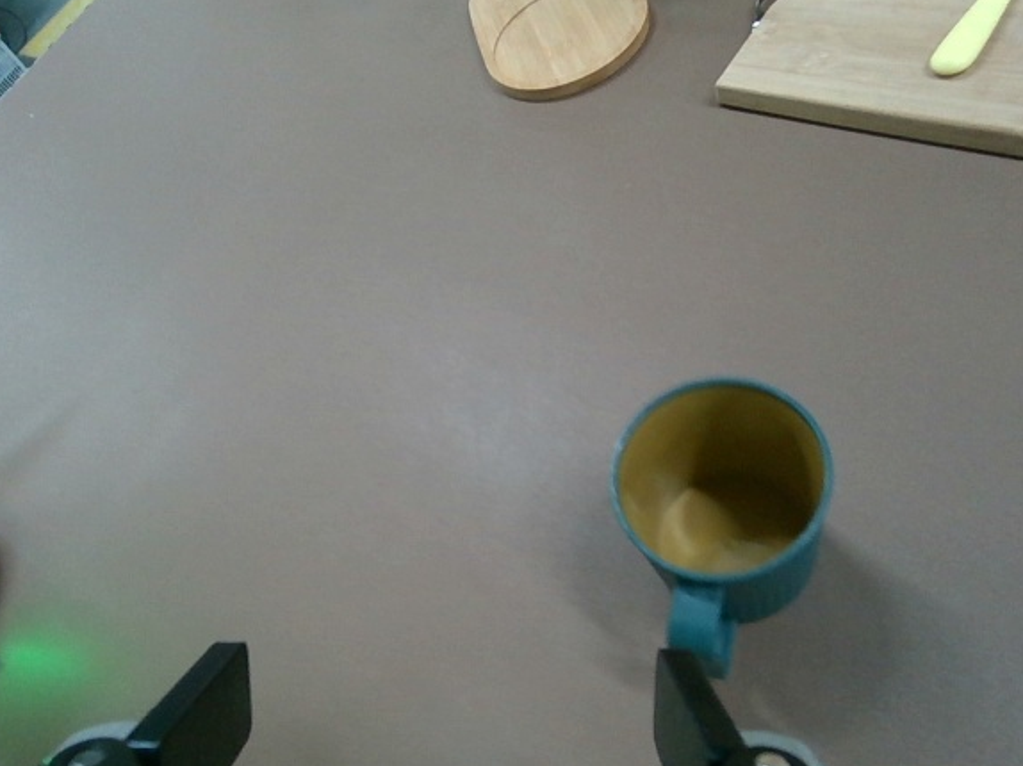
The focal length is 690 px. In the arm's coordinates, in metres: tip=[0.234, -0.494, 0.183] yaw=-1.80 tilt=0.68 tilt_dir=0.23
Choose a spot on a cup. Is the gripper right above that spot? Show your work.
Cup: at (724, 480)
Spot straight below the gripper: (619, 742)
Offset right in the image ≈ 0.068 m
Offset up in the image ≈ 0.119 m
Image right, in the arm's axes = (cos(yaw), sin(yaw)) = (cos(-1.80), sin(-1.80)) = (-0.227, -0.974)
Image up, in the arm's axes = (-sin(yaw), cos(yaw)) = (0.974, -0.227)
Move = offset right * image right + offset up * image up = 0.068 * (-0.227, -0.974) + 0.119 * (0.974, -0.227) = (0.100, -0.093) m
Goal = tip + move = (0.234, -0.494) + (0.100, -0.093) = (0.334, -0.587) m
Distance to move = sqrt(0.100^2 + (-0.093)^2) = 0.137 m
Lined up (within 0.02 m)? 0.137 >= 0.02, so no
